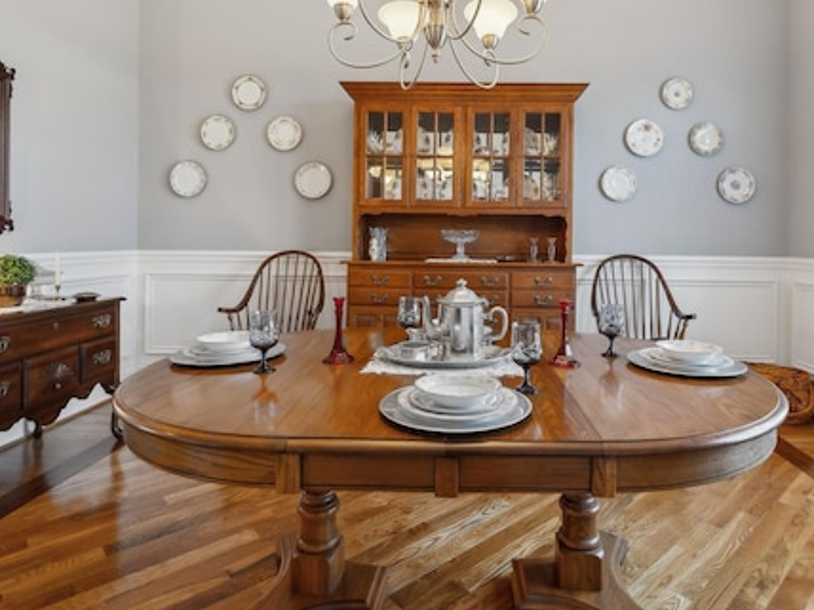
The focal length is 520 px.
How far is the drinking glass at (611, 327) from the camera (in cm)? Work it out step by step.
Edges: (607, 302), (616, 357)
True span ≈ 17.4 cm
Span in the image = sqrt((616 - 607)^2 + (357 - 302)^2) = 56 px
Depth = focal length * true span / span in the image = 520 * 17.4 / 56 = 161.6 cm
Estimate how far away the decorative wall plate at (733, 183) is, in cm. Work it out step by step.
Edges: (715, 186), (756, 186)
True span ≈ 28.6 cm
Span in the image = 756 - 715 = 41 px
Depth = focal length * true span / span in the image = 520 * 28.6 / 41 = 362.7 cm
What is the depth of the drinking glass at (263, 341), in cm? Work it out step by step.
Edges: (263, 309), (263, 374)
True span ≈ 18.0 cm
Span in the image = 374 - 309 = 65 px
Depth = focal length * true span / span in the image = 520 * 18.0 / 65 = 144.0 cm
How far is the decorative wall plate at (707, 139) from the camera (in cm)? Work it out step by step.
Edges: (687, 139), (723, 139)
True span ≈ 25.6 cm
Span in the image = 723 - 687 = 36 px
Depth = focal length * true span / span in the image = 520 * 25.6 / 36 = 369.8 cm
